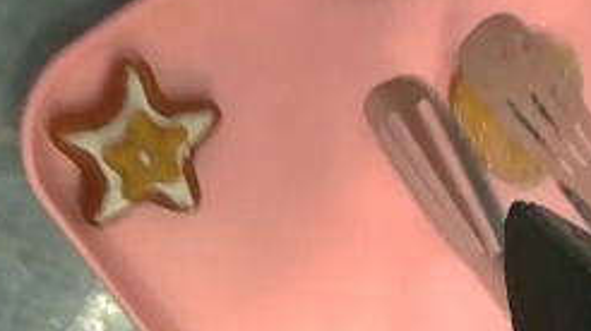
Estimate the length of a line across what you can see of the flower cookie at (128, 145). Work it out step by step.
Physical span ~ 4.5 cm
Edge pixels: (79, 167), (216, 109)
Span in the image = sqrt((216 - 79)**2 + (167 - 109)**2) = 149 px
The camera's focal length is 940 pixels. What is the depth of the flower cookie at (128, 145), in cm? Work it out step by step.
Distance from the camera = focal length * physical span / span in the image = 940 * 4.5 / 149 = 28.4 cm
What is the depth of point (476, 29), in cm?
32.5
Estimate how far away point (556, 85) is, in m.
0.326
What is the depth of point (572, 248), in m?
0.118
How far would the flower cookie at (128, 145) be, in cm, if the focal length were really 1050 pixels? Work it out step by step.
Distance from the camera = focal length * physical span / span in the image = 1050 * 4.5 / 149 = 31.7 cm
